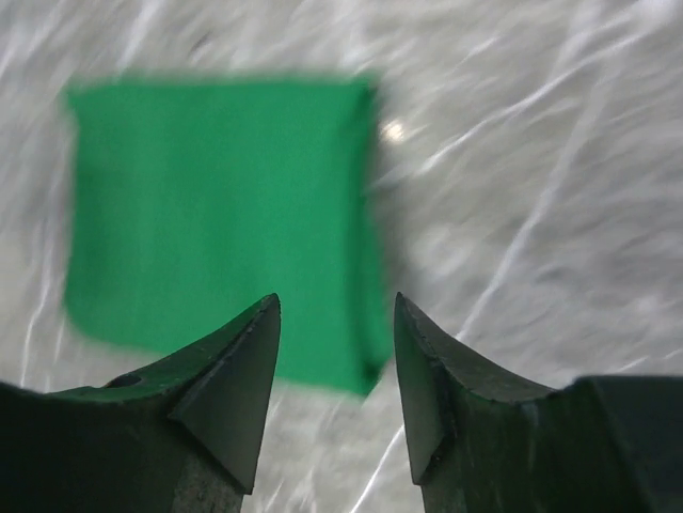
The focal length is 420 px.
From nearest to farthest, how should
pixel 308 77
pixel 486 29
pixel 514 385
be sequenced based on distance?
pixel 514 385 < pixel 486 29 < pixel 308 77

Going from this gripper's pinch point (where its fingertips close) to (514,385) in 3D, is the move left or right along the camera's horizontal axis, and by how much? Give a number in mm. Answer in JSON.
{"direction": "right", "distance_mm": 34}

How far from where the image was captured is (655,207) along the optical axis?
7.81 inches

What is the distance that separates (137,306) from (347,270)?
0.514 feet

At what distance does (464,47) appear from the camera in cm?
20.7

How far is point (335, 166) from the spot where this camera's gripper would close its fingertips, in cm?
10.4

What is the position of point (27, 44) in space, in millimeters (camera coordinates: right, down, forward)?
(-216, -140, 277)

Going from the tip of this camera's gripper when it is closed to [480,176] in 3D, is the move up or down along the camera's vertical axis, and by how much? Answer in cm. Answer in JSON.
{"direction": "up", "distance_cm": 5.9}

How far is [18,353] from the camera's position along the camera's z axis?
34.1 centimetres

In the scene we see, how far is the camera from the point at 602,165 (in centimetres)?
20.1

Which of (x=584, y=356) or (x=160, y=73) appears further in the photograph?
(x=160, y=73)

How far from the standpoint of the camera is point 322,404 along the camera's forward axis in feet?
0.888

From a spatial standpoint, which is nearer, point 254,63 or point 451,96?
point 451,96

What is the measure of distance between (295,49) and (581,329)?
0.704 ft

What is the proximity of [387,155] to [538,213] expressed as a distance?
0.083 m

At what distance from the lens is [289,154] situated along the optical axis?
0.774 ft

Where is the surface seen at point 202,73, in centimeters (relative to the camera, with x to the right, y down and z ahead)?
(-8.7, -10.7, 24.6)

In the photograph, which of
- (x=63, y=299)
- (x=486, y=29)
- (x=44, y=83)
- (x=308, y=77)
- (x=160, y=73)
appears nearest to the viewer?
(x=486, y=29)

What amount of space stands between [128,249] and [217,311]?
77 millimetres

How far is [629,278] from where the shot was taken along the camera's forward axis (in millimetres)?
208

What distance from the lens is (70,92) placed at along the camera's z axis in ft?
0.895

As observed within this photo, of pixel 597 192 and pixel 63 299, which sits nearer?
pixel 597 192

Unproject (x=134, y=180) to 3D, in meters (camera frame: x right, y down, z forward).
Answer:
(-0.138, -0.048, 0.268)

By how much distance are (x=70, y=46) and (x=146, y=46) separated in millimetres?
59

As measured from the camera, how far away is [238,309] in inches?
10.39

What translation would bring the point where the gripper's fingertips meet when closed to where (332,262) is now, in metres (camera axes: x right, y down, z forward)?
(-0.005, -0.014, 0.091)

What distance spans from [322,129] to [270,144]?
0.107 feet
